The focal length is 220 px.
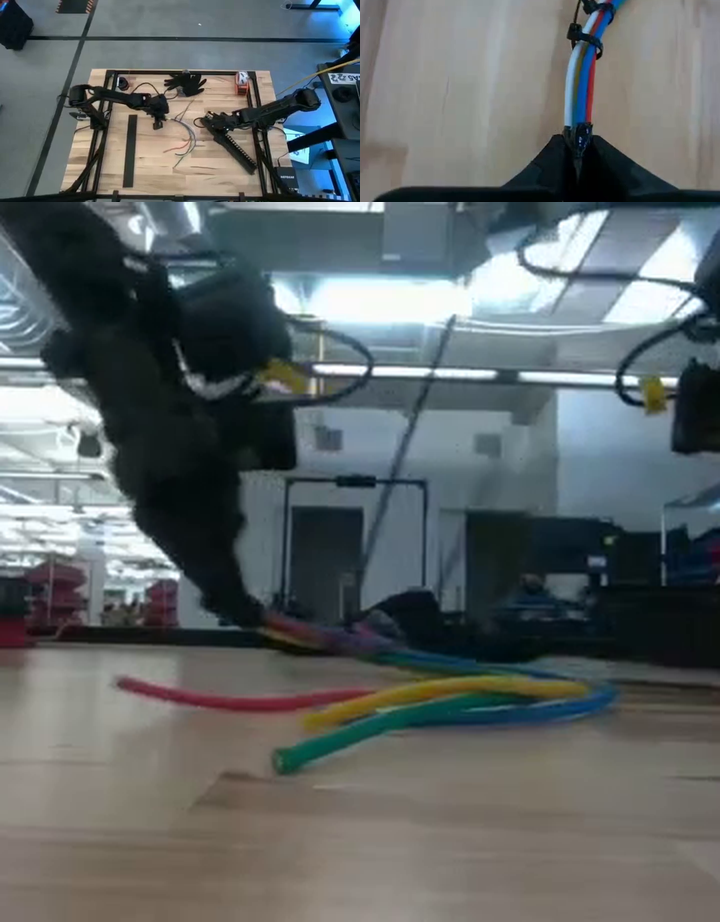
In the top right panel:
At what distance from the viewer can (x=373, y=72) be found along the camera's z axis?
5.78 inches

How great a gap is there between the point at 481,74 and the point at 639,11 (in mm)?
124

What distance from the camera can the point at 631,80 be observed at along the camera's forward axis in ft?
0.495

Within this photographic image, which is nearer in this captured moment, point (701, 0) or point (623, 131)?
point (623, 131)

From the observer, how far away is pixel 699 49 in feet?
0.516

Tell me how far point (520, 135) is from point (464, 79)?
0.052 metres

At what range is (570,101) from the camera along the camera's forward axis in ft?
0.339

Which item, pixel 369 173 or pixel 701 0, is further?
pixel 701 0

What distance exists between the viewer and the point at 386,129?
0.461 ft

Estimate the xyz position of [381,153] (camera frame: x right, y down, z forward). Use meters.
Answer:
(-0.095, 0.032, 0.138)

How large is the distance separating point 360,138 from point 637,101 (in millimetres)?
177

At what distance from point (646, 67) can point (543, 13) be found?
8.3cm

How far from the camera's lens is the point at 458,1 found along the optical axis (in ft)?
0.517

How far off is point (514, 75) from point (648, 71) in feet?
0.312

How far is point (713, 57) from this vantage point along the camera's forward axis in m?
0.156

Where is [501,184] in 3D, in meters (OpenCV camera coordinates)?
(-0.024, 0.052, 0.135)

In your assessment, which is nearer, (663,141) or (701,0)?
(663,141)

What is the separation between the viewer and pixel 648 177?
0.061m

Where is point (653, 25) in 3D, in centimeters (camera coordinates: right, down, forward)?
(8.4, -5.6, 15.9)

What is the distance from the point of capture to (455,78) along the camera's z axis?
0.148 m

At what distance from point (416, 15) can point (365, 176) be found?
0.106 metres
